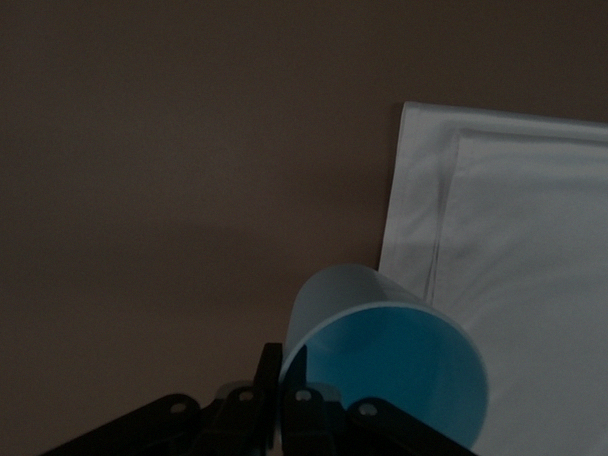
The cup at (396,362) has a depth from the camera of 8 inches.
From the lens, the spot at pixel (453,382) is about 6 inches away.
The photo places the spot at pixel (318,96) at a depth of 12 inches.
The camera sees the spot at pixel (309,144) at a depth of 12 inches.
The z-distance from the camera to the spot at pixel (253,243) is 12 inches.
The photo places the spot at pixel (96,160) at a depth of 12 inches.
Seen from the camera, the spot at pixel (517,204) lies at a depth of 12 inches.
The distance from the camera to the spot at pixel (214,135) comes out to 12 inches.
